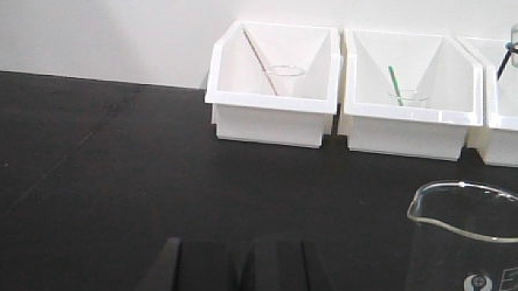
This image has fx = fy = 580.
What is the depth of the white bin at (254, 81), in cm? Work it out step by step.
Real size: about 15.0 cm
Endpoints: (209, 78), (337, 88)
Size in the image = sqrt((337 - 209)^2 + (88 - 78)^2) = 128 px
Depth = focal length * real size / size in the image = 580 * 15.0 / 128 = 68.0 cm
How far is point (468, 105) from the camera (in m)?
0.669
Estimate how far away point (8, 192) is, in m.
0.567
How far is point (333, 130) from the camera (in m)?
0.759
